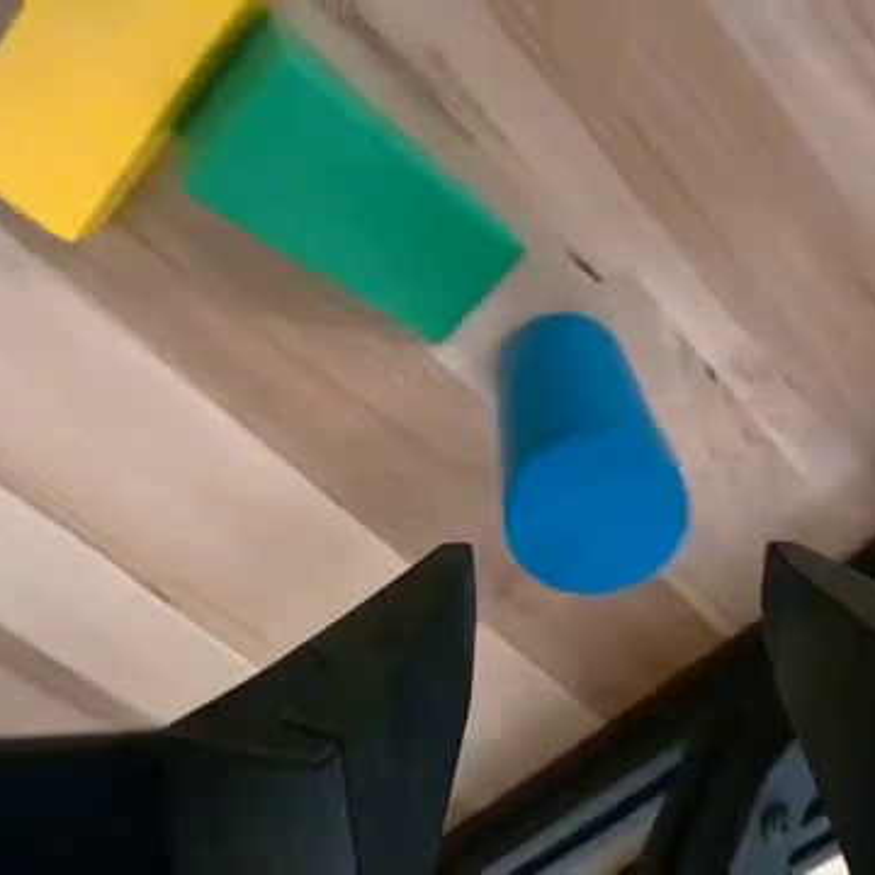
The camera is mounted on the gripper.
Width-wise, the blue round block comes in at 1.1 inches.
